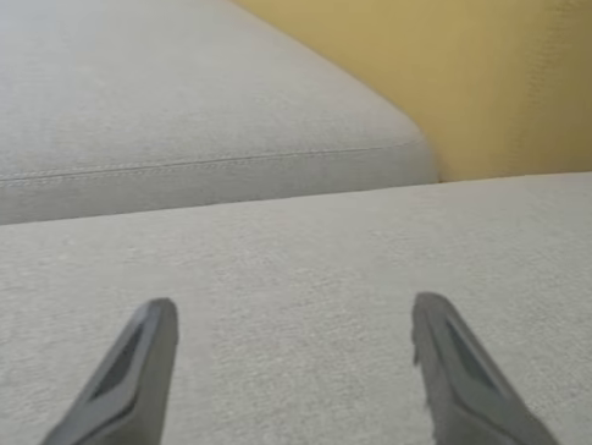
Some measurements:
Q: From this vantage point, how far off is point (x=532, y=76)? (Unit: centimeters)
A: 62.2 centimetres.
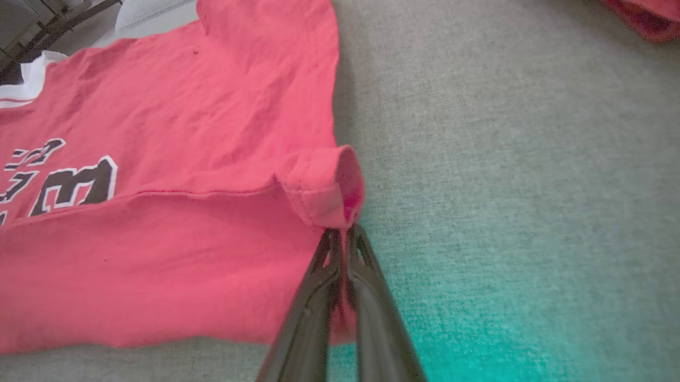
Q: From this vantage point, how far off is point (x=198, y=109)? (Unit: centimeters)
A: 15.3 centimetres.
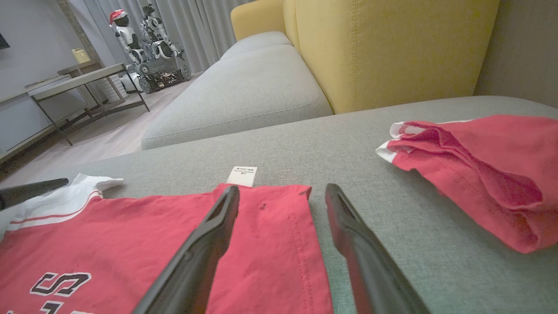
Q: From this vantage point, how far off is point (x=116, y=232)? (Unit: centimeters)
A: 22.5 centimetres.
